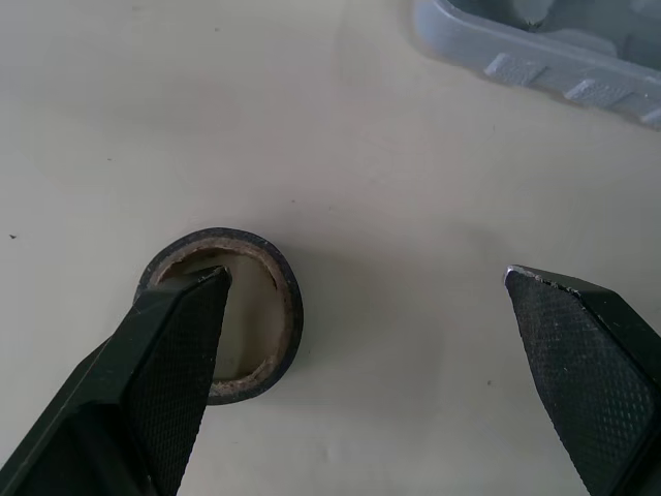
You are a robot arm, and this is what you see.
Estimate depth: the point at column 167, row 359.
2.6 in.
Estimate the camera's range to the point at column 287, row 200.
4.5 in.
Guess how far the point at column 408, row 73 is from the lens.
4.8 in.
Quick check: how far is the point at column 381, row 83 from the point at column 167, row 359?
3.8 in.
please estimate depth for the point at column 341, row 407
4.2 in.
